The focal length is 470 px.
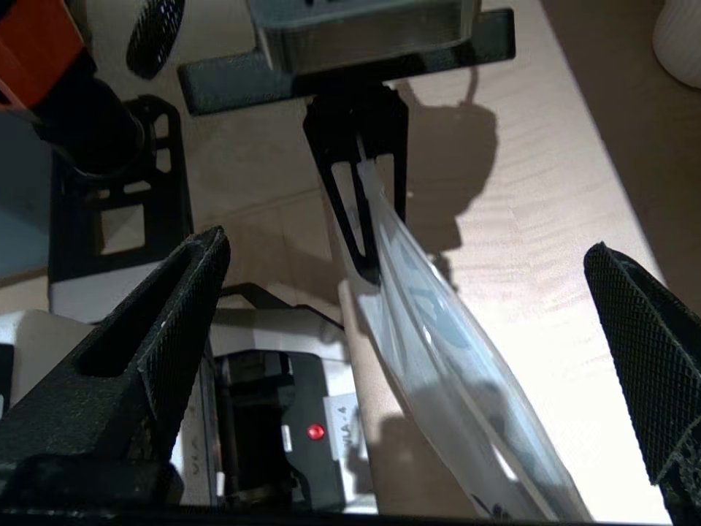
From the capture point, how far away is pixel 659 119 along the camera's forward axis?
1.088 ft

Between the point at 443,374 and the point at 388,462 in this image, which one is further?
the point at 388,462

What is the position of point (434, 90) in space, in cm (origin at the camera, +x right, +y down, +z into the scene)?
(6.6, -13.5, 36.7)

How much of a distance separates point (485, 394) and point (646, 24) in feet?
1.21

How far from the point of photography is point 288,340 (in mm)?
852

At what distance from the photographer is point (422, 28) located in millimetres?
81

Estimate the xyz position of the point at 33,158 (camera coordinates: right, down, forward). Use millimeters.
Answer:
(-618, -205, 939)

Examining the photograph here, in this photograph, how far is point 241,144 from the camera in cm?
135.1

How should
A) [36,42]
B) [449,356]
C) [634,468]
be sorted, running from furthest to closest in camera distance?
[36,42], [634,468], [449,356]

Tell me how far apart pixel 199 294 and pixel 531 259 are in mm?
262

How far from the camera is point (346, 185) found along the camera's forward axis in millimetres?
177

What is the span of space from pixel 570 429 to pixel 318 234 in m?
0.96

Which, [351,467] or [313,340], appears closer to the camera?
[351,467]

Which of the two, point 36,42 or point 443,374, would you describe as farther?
point 36,42

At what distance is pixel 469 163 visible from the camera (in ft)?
1.12

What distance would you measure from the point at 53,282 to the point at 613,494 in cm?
53.3

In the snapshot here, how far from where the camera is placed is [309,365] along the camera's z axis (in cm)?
83.5

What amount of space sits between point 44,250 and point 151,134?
818 millimetres

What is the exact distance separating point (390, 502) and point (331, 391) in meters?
0.54

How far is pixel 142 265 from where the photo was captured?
1.651 feet

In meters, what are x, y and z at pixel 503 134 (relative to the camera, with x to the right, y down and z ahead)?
(0.113, -0.095, 0.345)

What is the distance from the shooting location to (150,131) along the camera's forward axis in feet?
1.85

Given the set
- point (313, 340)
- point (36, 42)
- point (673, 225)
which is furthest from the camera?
point (313, 340)
